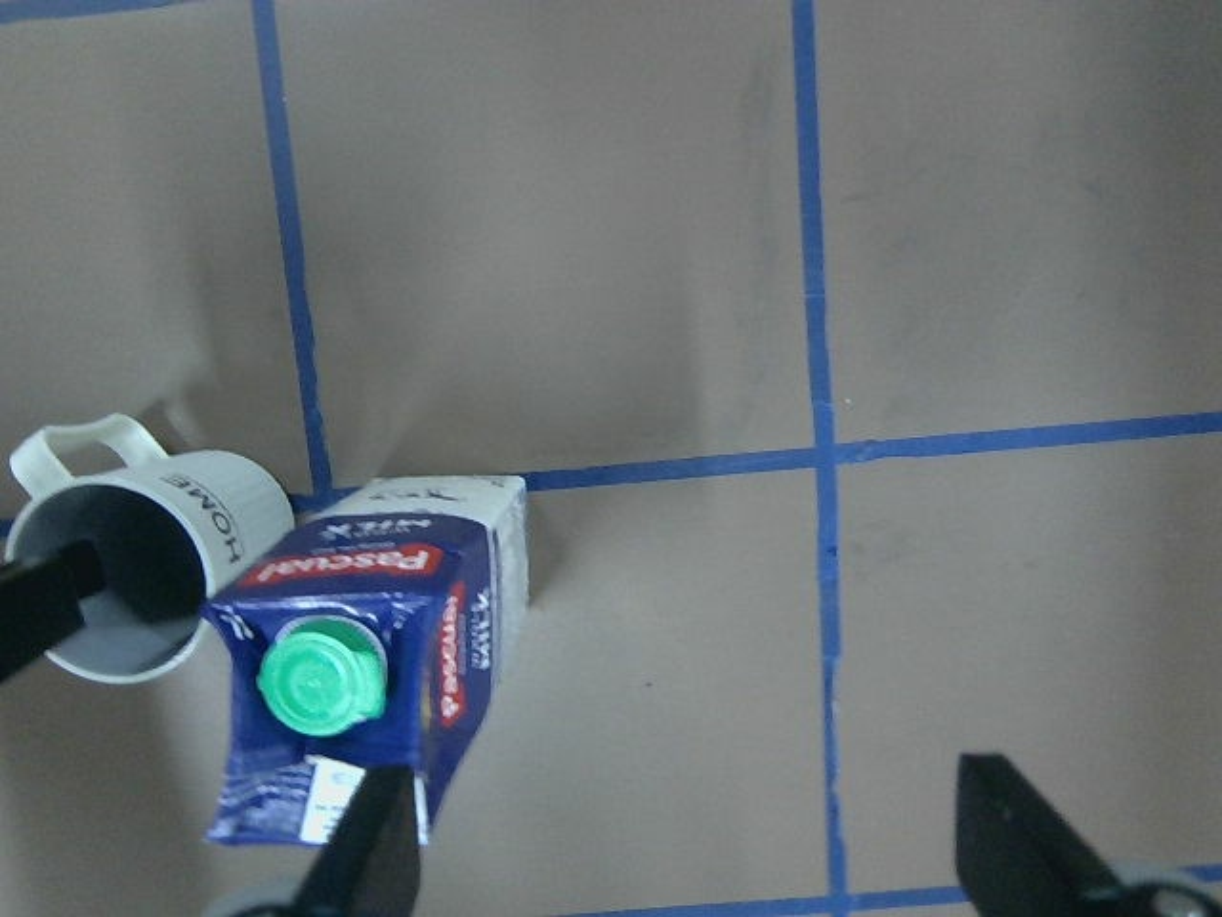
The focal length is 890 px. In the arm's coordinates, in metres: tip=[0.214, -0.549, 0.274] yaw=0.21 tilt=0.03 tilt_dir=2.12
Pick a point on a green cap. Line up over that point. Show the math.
Green cap: at (325, 669)
Spot straight below the gripper: (646, 526)
Error right in the picture ≈ -0.092 m
Error up in the picture ≈ -0.005 m
Picture right, in the arm's axes = (cos(yaw), sin(yaw)) = (cos(0.21), sin(0.21)) = (0.978, 0.208)
Picture up, in the arm's axes = (-sin(yaw), cos(yaw)) = (-0.208, 0.978)
Move = error right * picture right + error up * picture up = -0.092 * (0.978, 0.208) + (-0.005) * (-0.208, 0.978) = (-0.089, -0.024) m
Goal = tip + move = (0.214, -0.549) + (-0.089, -0.024) = (0.125, -0.573) m
Length of the move = sqrt((-0.089)^2 + (-0.024)^2) = 0.092 m
Lined up before moving (within 0.02 m)? 0.092 >= 0.02, so no
